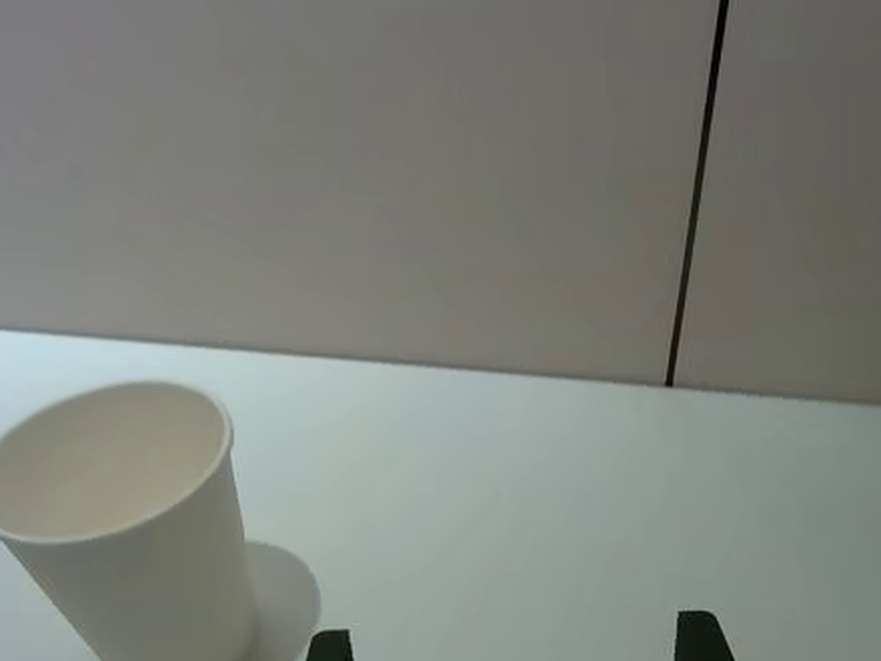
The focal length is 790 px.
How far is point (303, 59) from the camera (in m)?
0.400
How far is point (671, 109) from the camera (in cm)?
38.2
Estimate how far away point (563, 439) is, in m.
0.440
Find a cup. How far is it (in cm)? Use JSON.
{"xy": [111, 493], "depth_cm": 31.8}
